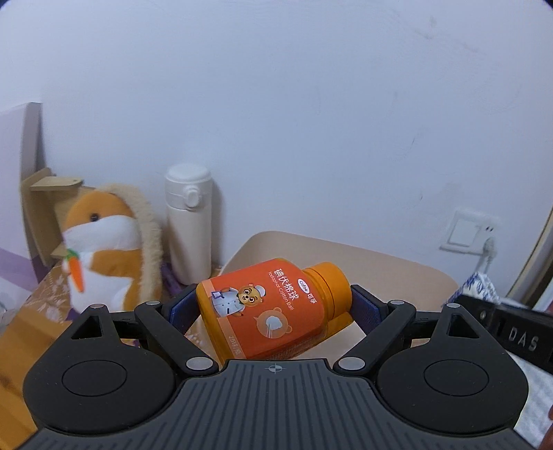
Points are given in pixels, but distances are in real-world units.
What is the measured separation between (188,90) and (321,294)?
1.060ft

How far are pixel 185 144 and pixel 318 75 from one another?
0.211 metres

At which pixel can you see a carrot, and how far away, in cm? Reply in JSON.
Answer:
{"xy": [76, 275], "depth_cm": 23.6}

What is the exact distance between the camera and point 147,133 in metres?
0.337

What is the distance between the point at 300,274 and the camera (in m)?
0.127

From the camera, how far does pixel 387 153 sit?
35.3 centimetres

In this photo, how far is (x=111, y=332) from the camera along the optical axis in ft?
0.221

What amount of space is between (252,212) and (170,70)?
252 millimetres

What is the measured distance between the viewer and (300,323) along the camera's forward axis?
0.372 feet

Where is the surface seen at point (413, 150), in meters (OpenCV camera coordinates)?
(0.213, -0.119, 0.347)

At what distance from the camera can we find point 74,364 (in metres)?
0.047

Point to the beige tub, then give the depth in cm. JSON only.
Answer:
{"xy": [397, 273], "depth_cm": 33.3}

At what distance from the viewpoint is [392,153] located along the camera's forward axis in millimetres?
352

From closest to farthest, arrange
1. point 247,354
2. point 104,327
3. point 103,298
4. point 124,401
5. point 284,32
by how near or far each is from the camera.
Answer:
point 124,401
point 104,327
point 247,354
point 103,298
point 284,32

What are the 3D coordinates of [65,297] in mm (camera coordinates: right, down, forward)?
(-343, 114, 305)

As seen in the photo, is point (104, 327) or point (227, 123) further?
point (227, 123)

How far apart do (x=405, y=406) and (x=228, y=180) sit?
36.7cm

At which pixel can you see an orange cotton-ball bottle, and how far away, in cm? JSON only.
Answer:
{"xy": [273, 312], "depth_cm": 11.3}

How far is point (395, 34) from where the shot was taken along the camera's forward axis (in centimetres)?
25.9

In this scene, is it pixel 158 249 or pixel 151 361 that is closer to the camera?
pixel 151 361

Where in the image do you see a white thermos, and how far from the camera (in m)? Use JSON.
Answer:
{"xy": [188, 222], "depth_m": 0.333}
